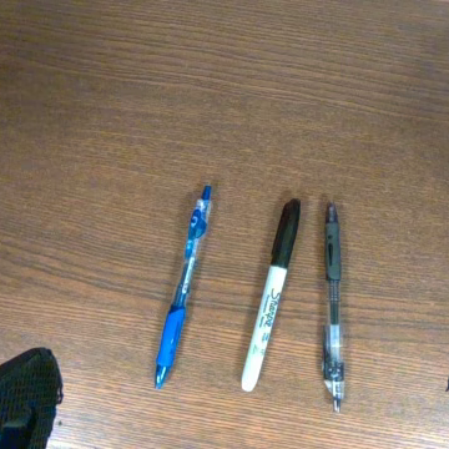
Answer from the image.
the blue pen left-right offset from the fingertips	Left by 0.06 meters.
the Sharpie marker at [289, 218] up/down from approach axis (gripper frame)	Down by 0.05 meters.
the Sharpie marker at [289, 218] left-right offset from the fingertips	Right by 0.02 meters.
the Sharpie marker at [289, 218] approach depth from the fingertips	0.19 meters.
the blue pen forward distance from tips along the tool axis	0.15 meters.
